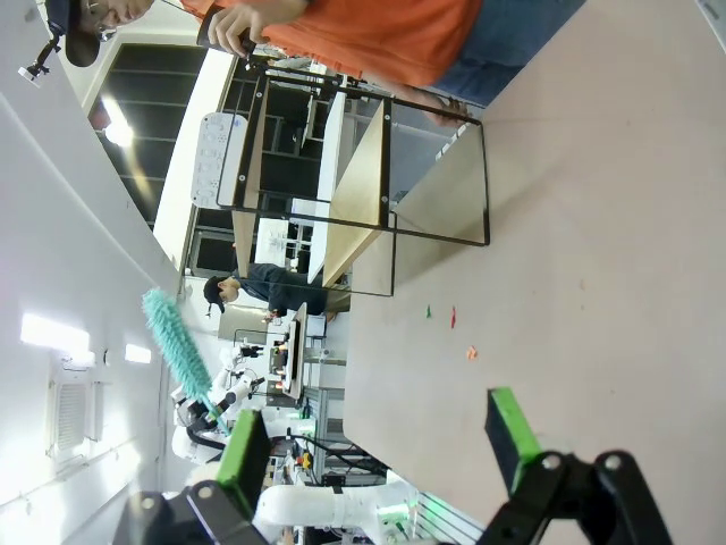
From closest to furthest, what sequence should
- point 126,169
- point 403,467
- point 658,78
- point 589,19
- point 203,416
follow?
point 658,78 → point 589,19 → point 403,467 → point 203,416 → point 126,169

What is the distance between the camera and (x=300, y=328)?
2396 millimetres

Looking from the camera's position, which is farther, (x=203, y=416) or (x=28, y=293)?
(x=28, y=293)

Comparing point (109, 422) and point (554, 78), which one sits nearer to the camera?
point (554, 78)

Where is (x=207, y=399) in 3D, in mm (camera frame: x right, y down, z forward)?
(-382, 288, 917)

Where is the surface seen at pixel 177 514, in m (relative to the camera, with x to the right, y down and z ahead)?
(-0.048, 0.060, 0.086)

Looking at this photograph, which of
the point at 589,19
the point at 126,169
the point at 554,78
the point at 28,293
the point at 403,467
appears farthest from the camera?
the point at 126,169

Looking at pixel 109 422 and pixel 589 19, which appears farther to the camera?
pixel 109 422

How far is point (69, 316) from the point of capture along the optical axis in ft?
8.280

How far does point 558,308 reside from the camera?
39.1cm

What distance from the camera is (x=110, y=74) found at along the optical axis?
16.355 feet

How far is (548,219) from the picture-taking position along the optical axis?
1.380ft

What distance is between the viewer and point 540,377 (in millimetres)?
404

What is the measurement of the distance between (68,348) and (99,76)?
4.684 metres

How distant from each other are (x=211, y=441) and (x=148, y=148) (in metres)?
5.390

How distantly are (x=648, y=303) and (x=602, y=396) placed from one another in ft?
0.307

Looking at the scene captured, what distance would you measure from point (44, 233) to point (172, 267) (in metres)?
3.287

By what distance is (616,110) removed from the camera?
1.045 feet

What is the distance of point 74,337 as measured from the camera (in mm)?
2607

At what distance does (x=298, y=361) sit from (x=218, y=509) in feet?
7.837

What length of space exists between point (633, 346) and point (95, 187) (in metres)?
3.413

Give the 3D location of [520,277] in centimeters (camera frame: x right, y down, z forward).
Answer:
(18.7, -0.4, 46.5)

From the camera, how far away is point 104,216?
2.939 meters
